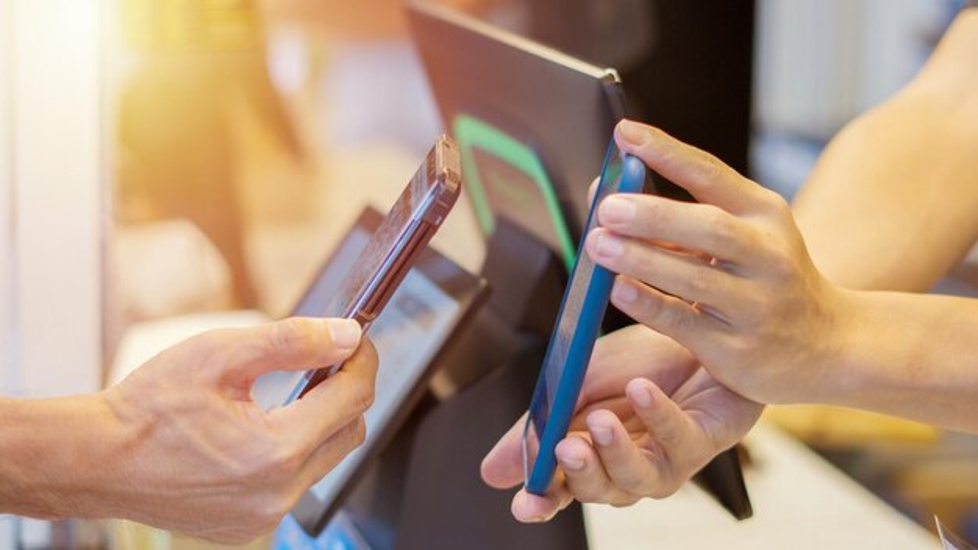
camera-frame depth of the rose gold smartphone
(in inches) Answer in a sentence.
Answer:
The picture puts the rose gold smartphone at a depth of 30.2 inches.
